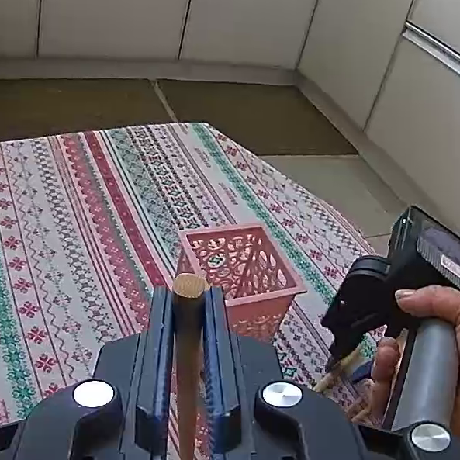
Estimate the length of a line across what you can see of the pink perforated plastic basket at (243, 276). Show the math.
Physical span ≈ 9.2 cm
Opposite edges: (204, 229), (283, 318)
Span in the image = sqrt((283 - 204)^2 + (318 - 229)^2) = 119 px
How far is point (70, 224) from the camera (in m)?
0.488
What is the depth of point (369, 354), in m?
0.411
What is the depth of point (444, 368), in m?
0.208
